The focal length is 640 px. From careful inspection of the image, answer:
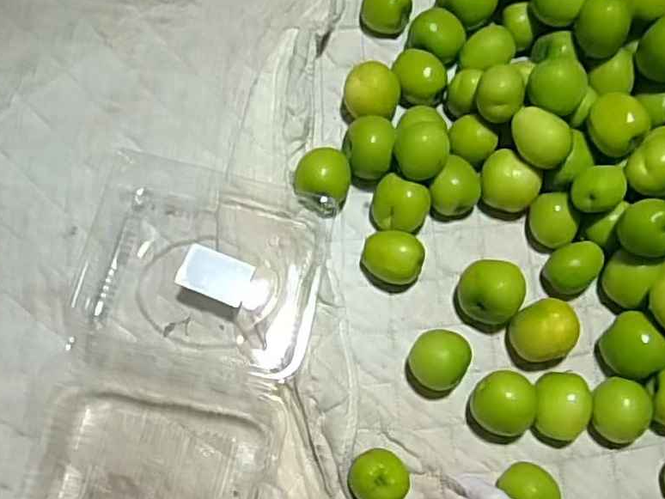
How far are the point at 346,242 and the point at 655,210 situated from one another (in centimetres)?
26.8

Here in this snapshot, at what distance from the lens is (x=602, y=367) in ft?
1.840

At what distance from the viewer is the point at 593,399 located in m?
0.529

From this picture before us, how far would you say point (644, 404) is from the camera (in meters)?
0.515

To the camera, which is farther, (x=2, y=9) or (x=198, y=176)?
(x=2, y=9)

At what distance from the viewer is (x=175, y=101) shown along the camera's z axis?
65.9 centimetres

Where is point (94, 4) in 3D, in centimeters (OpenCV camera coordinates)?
(-24.3, -25.0, 69.2)

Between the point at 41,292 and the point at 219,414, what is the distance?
200mm

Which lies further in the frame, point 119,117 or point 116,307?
point 119,117

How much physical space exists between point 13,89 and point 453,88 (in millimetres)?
431

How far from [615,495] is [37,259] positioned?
1.837ft

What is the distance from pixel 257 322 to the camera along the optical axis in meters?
0.564

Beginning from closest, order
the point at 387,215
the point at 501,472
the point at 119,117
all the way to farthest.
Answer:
the point at 501,472
the point at 387,215
the point at 119,117

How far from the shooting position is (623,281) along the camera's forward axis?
555mm

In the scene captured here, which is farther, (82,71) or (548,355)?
(82,71)

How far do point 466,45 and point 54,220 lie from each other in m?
0.430

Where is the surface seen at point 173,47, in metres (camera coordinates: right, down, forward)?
(-0.161, -0.205, 0.681)

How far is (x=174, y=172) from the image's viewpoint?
2.059 feet

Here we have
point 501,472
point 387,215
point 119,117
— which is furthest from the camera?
point 119,117

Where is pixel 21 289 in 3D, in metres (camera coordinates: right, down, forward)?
(-0.282, 0.037, 0.589)

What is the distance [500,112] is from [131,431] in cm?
42.7

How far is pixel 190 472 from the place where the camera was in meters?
0.535

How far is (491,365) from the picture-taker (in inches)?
22.25
